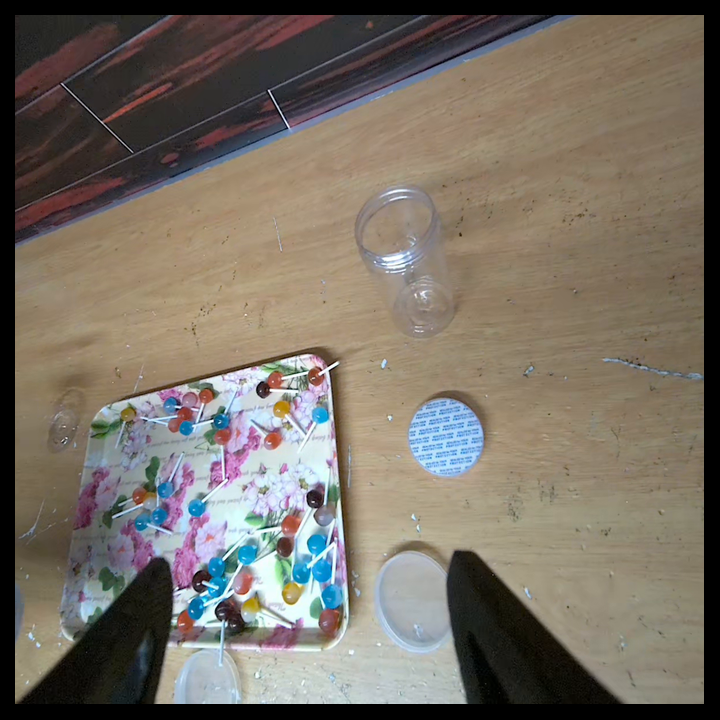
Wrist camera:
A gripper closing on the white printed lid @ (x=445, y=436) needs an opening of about 5.3 centimeters.
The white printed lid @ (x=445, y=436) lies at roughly 28.3 centimeters from the camera.
